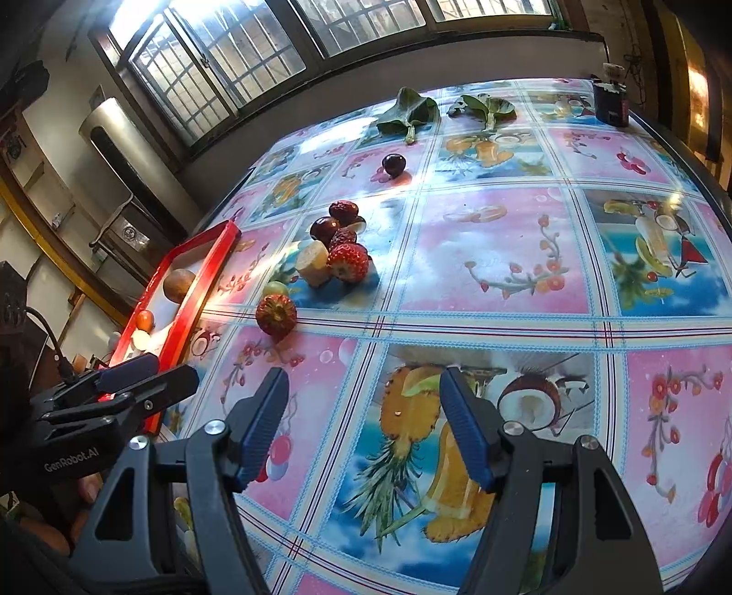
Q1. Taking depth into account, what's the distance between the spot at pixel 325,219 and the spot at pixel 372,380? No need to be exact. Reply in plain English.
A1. ~15cm

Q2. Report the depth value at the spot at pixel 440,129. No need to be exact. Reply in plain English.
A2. It's roughly 33cm from the lens.

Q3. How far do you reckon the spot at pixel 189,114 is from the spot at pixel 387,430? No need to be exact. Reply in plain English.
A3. About 236cm apart.

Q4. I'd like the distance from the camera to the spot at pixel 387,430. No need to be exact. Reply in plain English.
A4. The spot at pixel 387,430 sits about 13cm away.

